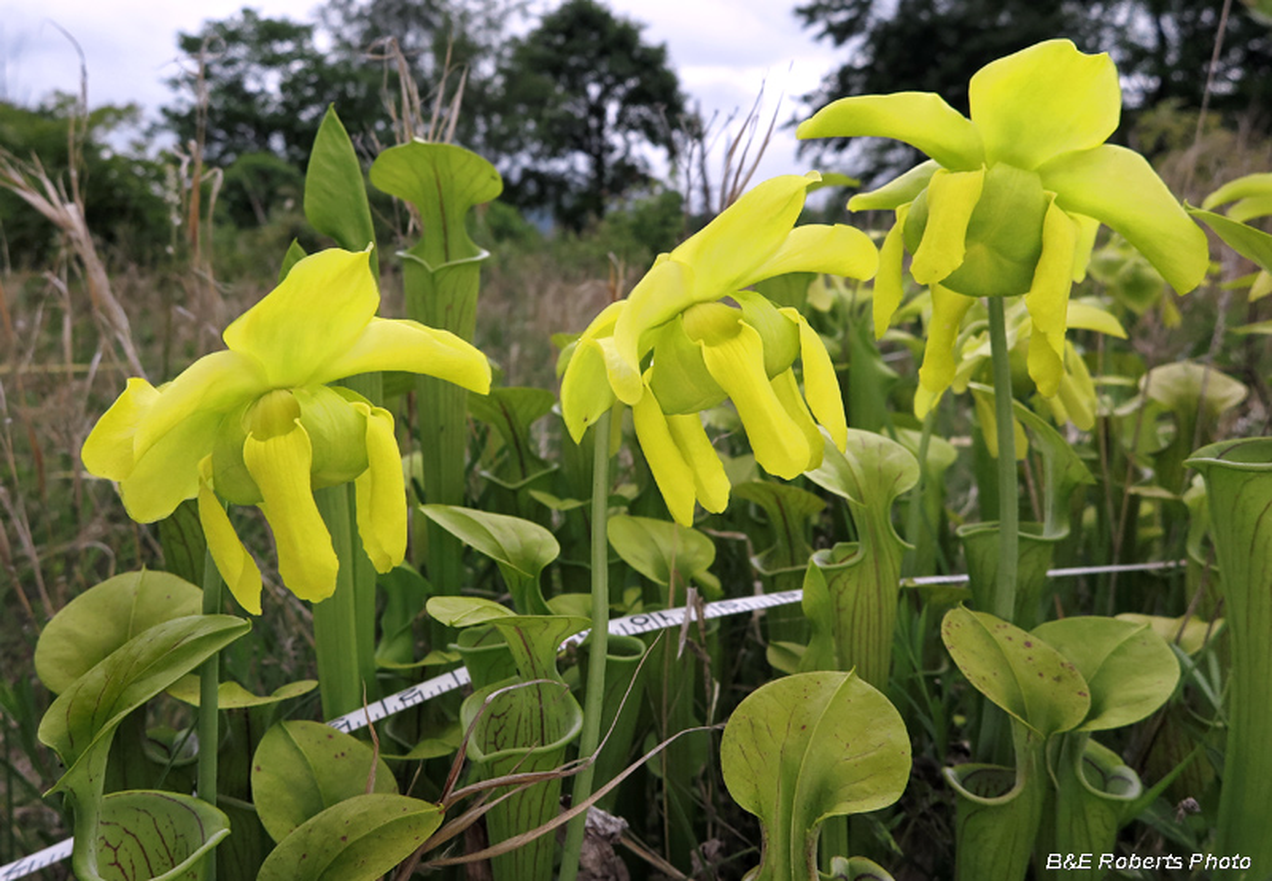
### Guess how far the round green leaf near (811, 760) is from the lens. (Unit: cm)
It's roughly 24.2 centimetres from the lens.

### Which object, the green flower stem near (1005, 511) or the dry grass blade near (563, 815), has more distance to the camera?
It's the green flower stem.

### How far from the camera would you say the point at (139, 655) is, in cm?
24.4 centimetres.

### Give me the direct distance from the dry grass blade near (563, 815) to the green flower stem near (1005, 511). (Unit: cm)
14.8 centimetres or so.

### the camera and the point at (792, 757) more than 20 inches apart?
No.

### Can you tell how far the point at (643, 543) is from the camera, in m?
It's roughly 0.353 metres from the lens.

